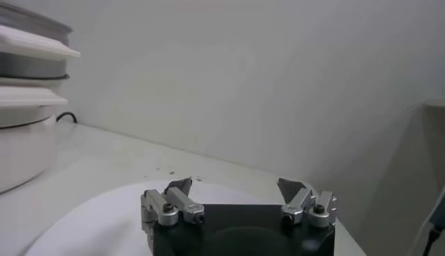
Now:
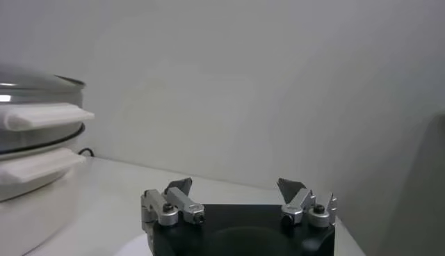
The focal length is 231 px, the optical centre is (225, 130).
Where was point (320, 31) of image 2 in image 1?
[317, 11]
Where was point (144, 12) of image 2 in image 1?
out of view
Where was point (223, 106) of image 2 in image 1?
[215, 80]
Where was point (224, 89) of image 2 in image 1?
[218, 62]
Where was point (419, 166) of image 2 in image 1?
[401, 153]
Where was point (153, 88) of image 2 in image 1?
[144, 56]
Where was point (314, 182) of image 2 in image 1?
[300, 163]
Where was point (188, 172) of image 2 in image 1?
[175, 146]
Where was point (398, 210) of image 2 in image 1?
[378, 196]
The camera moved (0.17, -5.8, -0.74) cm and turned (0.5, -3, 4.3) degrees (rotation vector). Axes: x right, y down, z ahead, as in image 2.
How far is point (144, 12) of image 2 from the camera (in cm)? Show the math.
In image 1: out of view, so can't triangulate
Depth by eye ≈ 57.0 cm
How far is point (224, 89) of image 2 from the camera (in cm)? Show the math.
In image 1: (218, 62)
Lens distortion: small
Corrected for the turn = (218, 62) rotated by (-0.5, 3, -4.3) degrees = (225, 64)
Disparity in y = 64 − 89 = -25 px
Pixels from centre = 64 − 130 = -66 px
Depth = (focal length × move down − pixels from centre × move ahead) / disparity = (231 × (-5.8) − (-66) × (-0.74)) / (-25) = (-1339.8 − 48.84) / (-25) = -1388.64 / (-25) = 55.5 cm
